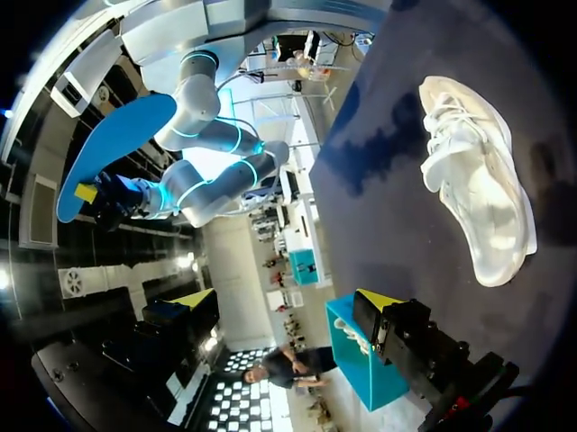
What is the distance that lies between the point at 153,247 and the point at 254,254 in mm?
3680

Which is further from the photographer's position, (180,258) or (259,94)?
(180,258)

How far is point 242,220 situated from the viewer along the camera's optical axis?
6.98 meters

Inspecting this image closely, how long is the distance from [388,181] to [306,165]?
283.7 centimetres

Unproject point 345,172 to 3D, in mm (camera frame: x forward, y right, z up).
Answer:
(619, 204, 166)

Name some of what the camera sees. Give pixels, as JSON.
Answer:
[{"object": "shoe", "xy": [478, 199]}]

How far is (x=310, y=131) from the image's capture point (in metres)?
2.71

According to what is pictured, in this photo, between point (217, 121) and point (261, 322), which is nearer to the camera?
point (217, 121)

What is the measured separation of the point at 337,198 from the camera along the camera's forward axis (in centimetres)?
74.3

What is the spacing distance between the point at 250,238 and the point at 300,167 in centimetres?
420.2

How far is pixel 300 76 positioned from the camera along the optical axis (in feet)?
7.74

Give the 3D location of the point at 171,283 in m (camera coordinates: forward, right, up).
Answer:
(5.816, -4.205, -2.329)

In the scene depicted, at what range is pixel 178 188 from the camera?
0.42 m

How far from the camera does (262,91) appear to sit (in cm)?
280.1

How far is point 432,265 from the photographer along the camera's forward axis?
29.4 centimetres

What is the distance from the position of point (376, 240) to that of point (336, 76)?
2.04 m

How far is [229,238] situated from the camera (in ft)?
22.72
